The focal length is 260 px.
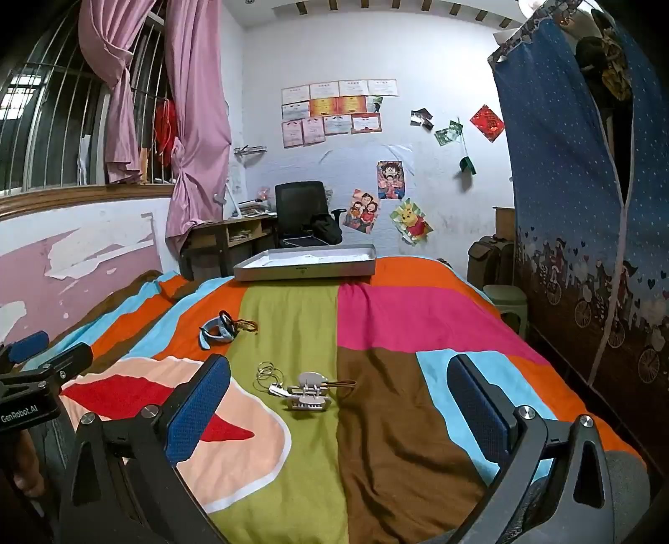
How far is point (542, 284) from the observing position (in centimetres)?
86.4

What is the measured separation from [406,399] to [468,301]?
29.0 centimetres

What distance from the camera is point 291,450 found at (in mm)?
250

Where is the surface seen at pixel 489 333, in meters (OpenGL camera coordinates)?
(0.297, -0.100, -0.432)

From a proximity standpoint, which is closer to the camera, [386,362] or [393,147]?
[386,362]

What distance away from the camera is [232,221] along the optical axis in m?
1.371

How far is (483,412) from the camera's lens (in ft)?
0.231

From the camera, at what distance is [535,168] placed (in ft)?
2.622

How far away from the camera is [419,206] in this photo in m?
2.292

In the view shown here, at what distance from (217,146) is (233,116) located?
702mm

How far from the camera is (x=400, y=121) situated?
2.076 m

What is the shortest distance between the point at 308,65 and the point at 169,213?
2.102 meters

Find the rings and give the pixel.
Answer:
(268, 373)

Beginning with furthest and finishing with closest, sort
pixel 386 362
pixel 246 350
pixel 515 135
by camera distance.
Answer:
pixel 515 135
pixel 246 350
pixel 386 362

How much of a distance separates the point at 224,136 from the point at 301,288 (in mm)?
1852

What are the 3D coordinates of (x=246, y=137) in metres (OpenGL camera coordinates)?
(-0.944, 1.509, -2.243)

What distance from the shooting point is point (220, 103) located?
1.526 metres

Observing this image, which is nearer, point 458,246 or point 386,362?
point 386,362
